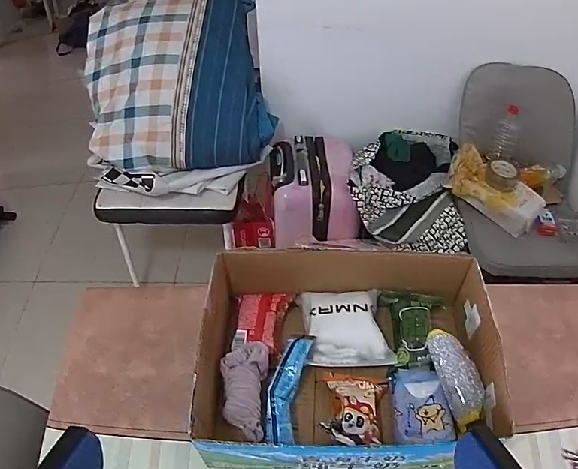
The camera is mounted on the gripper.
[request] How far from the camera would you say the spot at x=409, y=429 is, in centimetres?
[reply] 46.3 cm
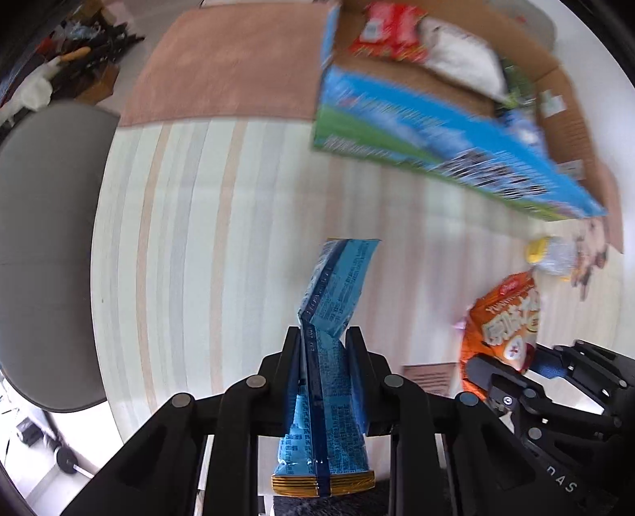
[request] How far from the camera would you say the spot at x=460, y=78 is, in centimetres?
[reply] 20.9 cm
